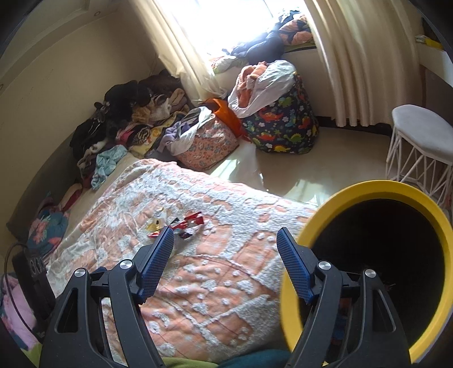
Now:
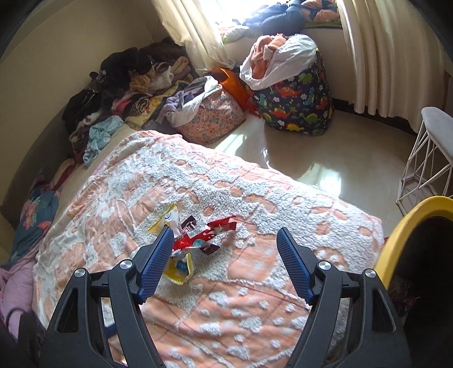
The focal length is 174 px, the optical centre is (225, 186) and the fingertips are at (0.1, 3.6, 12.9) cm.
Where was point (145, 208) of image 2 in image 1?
[145, 216]
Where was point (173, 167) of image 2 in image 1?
[167, 186]
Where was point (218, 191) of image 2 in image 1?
[196, 200]
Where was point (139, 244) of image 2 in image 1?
[140, 240]
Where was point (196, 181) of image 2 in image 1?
[181, 194]
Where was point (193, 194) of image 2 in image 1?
[178, 203]
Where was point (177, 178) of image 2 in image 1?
[169, 193]
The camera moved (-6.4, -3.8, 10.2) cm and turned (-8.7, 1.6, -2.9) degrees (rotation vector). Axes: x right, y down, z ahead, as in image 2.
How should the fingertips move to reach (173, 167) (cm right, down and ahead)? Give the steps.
Match in image 1: (167, 186)
Lens distortion: too large to triangulate
Depth ~ 34.6 cm
Right of the camera ~ -10.7 cm
Down from the camera ~ -3.8 cm
From the fingertips = (right, down, depth) - fingertips = (-10.7, -3.8, 34.6) - (0.1, 3.6, 12.9) = (-10.8, -7.4, 21.7) cm
Between the fingers? no
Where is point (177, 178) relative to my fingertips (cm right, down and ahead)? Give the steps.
Match in image 1: (169, 193)
Lens distortion: too large to triangulate
Depth ~ 31.6 cm
Right of the camera ~ -9.0 cm
Down from the camera ~ -1.5 cm
From the fingertips = (right, down, depth) - fingertips = (-9.0, -1.5, 31.6) - (0.1, 3.6, 12.9) = (-9.1, -5.1, 18.7) cm
Between the fingers? no
